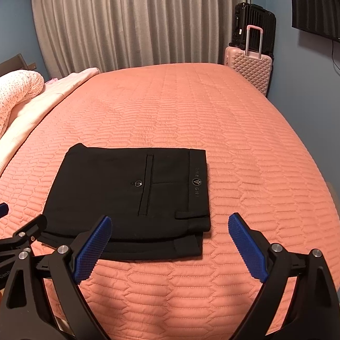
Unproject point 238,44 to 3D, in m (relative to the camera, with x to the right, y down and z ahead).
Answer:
(0.599, -1.137, 1.032)

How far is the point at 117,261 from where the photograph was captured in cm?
25.9

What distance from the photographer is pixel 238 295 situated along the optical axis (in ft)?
0.638

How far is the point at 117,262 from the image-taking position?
0.256 metres

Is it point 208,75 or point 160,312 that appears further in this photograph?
point 208,75

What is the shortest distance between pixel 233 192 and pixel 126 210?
22.7cm

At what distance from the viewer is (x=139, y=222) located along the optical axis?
277mm

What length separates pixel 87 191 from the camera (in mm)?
340

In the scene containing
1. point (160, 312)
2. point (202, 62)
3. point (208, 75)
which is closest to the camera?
point (160, 312)

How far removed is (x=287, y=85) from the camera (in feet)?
3.069

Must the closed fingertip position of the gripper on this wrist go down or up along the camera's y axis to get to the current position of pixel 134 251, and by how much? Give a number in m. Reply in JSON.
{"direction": "down", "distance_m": 0.102}

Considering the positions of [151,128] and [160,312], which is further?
[151,128]

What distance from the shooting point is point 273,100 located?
3.932 feet

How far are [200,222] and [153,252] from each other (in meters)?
0.097

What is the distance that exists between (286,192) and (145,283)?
0.365 metres

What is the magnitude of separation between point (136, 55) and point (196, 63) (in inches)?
27.81

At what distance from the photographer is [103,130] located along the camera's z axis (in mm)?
542

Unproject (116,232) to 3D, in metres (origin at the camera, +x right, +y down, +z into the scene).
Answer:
(-0.098, 0.112, 0.267)

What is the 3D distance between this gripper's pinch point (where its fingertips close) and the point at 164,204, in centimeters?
17.3

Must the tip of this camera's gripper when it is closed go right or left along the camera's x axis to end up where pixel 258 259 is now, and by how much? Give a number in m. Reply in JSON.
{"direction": "right", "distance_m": 0.044}

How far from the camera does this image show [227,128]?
0.494 metres

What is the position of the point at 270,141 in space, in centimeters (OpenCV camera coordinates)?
(32.0, -9.4, 44.1)

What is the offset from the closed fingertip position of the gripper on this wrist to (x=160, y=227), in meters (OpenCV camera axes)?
(-0.019, 0.058, 0.140)

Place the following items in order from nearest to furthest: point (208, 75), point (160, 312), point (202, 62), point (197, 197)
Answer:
point (160, 312) < point (197, 197) < point (208, 75) < point (202, 62)

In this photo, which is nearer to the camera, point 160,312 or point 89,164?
point 160,312

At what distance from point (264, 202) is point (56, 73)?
2.446 meters

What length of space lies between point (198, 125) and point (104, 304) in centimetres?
53.6
